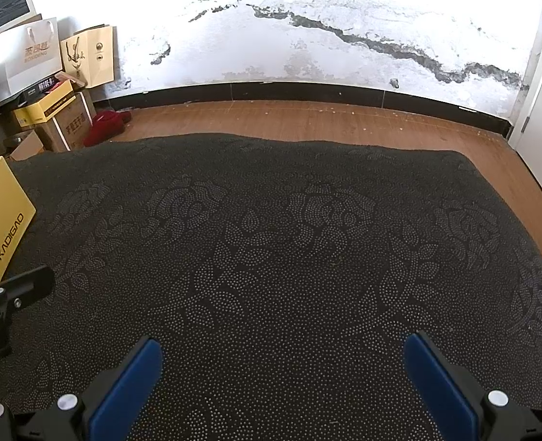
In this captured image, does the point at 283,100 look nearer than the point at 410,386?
No

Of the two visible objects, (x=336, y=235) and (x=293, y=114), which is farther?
(x=293, y=114)

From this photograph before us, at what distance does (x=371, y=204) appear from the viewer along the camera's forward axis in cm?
31.2

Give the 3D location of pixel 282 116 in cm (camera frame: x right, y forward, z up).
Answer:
(5.2, 137.2, 50.3)

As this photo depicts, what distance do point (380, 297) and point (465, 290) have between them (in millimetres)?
91

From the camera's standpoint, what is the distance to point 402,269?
0.253 metres

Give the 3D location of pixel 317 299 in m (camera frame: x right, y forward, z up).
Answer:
(0.038, 0.237, -0.065)

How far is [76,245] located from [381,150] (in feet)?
1.341

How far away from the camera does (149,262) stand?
272 millimetres

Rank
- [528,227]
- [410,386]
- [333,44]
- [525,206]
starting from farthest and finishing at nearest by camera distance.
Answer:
[333,44] > [525,206] > [528,227] > [410,386]

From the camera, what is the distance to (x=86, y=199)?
346 millimetres

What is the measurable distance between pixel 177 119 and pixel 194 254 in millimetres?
1352

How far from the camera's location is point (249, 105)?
147.5cm

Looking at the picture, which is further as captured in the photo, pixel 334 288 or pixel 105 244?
pixel 105 244

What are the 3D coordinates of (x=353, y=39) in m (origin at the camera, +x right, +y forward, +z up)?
(0.378, 1.204, 0.888)

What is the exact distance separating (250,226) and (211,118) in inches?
49.40

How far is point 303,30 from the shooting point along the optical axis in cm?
120.9

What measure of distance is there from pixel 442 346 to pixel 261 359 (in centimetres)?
14.9

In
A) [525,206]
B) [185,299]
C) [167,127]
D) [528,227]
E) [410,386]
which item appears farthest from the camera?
[167,127]

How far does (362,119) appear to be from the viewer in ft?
4.392

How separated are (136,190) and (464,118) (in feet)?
5.507

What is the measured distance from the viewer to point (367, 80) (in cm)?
134.3

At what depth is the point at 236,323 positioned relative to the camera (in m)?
0.227
